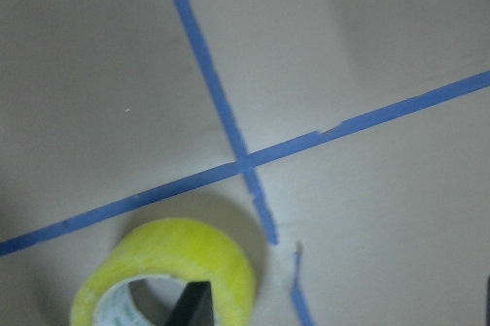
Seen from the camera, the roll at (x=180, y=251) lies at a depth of 11 in.
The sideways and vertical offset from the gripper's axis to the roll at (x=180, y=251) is 4 in left and 1 in down.
